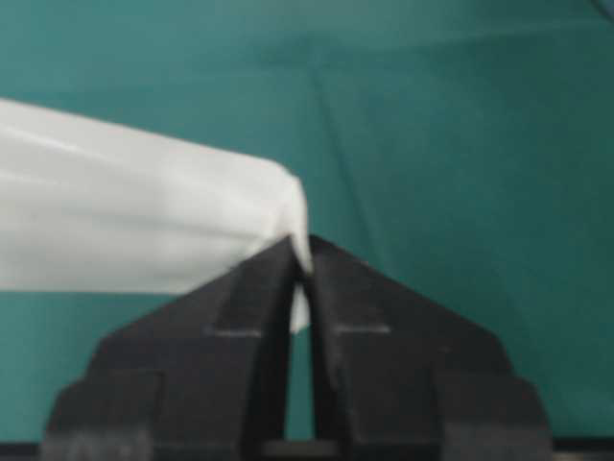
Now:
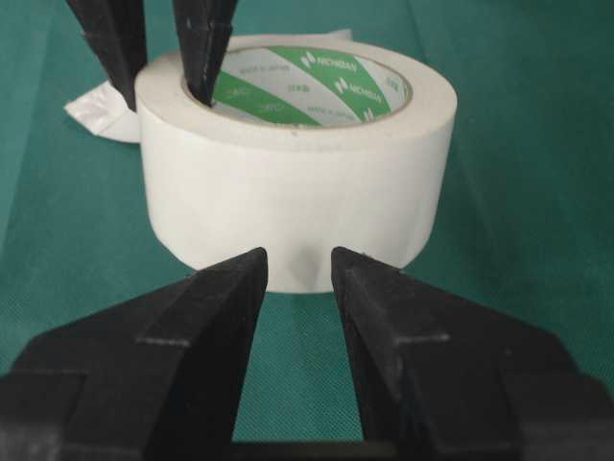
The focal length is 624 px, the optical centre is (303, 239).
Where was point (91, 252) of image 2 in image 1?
out of view
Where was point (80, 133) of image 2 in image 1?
out of view
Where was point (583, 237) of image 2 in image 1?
[504, 340]
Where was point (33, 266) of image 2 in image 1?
out of view
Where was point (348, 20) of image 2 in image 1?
[216, 89]
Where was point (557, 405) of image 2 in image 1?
on the gripper
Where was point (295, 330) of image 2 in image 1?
out of view
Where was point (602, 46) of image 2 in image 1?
[504, 91]
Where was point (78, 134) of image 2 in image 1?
out of view
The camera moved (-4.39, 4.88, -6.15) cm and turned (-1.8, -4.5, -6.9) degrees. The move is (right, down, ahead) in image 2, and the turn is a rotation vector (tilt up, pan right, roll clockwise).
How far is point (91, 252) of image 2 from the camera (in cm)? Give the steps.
Match in image 1: out of view, so can't triangulate
Depth: about 33.1 cm
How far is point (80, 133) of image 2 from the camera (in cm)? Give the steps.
Match in image 1: out of view, so can't triangulate
Depth: about 38.0 cm
